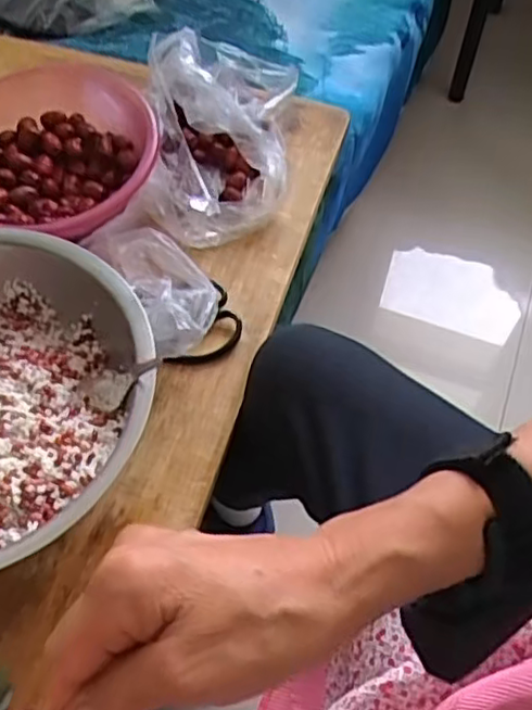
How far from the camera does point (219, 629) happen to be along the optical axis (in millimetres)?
241

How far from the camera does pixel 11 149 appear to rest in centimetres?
75.1

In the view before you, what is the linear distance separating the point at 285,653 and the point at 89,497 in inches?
12.06

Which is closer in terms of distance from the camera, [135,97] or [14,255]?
[14,255]

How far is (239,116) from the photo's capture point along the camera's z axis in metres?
0.732

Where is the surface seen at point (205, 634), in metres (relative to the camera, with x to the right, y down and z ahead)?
(-0.021, 0.096, 0.240)

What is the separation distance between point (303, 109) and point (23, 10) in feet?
1.386

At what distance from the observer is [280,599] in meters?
0.247

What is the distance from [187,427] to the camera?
2.033 feet

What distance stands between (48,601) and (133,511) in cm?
9.4

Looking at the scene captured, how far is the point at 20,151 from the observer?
74.8 cm

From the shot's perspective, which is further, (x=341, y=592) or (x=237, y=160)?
(x=237, y=160)

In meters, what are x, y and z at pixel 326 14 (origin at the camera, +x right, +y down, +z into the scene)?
(0.083, -0.474, 0.995)

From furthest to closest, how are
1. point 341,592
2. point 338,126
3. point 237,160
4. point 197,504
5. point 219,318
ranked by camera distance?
1. point 338,126
2. point 237,160
3. point 219,318
4. point 197,504
5. point 341,592

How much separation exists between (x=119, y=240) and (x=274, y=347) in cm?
21.7

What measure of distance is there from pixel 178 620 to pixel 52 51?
823 millimetres

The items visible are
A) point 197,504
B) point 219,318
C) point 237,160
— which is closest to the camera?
point 197,504

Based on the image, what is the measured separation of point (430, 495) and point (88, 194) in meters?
0.574

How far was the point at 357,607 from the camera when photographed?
0.254m

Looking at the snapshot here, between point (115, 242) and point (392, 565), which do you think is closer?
point (392, 565)

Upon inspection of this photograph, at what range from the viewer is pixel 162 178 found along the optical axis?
2.384 feet

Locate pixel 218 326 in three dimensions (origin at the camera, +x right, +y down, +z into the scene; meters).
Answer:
(-0.046, -0.027, 0.679)

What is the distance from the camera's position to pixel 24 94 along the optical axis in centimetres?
77.5
